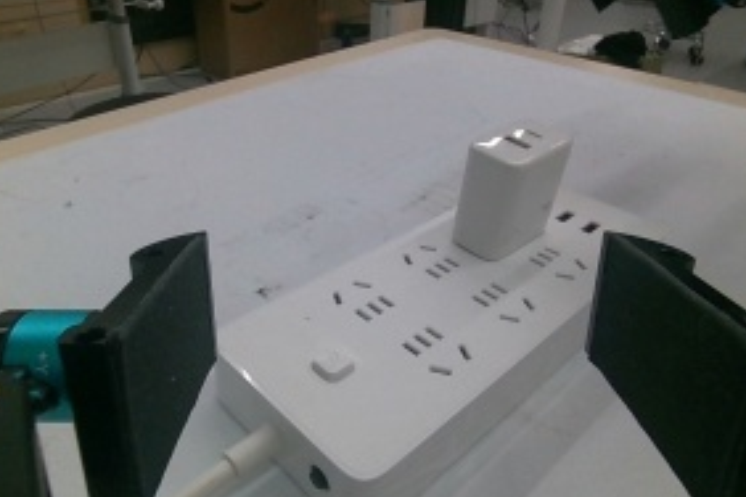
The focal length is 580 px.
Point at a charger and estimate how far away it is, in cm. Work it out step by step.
Pixel: (509, 191)
Edge pixels: (496, 260), (524, 128)
Apparent size = sqrt((524 - 496)**2 + (260 - 128)**2) = 135 px
Real size ~ 5.9 cm
Depth = focal length * real size / apparent size = 580 * 5.9 / 135 = 25.3 cm
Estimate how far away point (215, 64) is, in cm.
278.3
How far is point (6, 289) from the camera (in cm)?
28.4
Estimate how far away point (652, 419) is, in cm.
9.0
